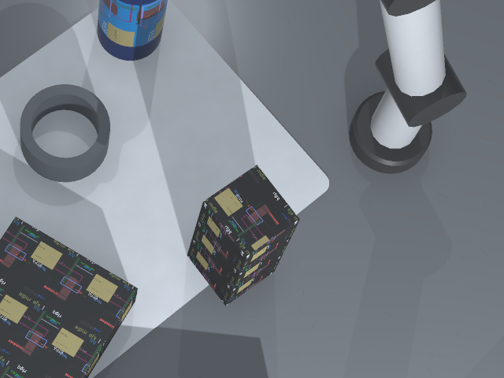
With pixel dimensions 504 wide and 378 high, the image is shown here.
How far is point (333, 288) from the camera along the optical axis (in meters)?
1.817

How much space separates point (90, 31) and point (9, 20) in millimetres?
95

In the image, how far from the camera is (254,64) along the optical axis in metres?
1.895

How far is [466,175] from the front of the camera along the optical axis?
1.882 m

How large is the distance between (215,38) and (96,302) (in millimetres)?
371

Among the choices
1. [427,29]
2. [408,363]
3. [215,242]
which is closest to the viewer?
[427,29]

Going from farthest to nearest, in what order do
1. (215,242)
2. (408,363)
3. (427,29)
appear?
(408,363) > (215,242) > (427,29)

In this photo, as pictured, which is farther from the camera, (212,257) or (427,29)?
(212,257)

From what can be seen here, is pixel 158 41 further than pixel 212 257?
Yes

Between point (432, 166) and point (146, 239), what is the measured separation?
1.144 feet

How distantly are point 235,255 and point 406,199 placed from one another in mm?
301

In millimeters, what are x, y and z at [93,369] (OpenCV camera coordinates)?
(-173, 197, 1751)

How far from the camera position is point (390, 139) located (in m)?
1.822

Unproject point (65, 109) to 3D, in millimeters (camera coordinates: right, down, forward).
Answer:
(-214, -91, 1845)

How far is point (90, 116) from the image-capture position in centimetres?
183.1

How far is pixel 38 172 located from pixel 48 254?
0.404ft

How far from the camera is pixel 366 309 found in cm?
181.4

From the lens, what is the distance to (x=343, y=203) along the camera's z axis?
1852 millimetres

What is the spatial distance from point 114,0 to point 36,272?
0.306 metres

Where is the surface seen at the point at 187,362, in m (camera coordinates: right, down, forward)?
(-0.071, 0.191, 1.769)

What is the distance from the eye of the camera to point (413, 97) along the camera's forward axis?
168.8cm

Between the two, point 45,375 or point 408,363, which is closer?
point 45,375

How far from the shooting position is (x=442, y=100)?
1.684 meters
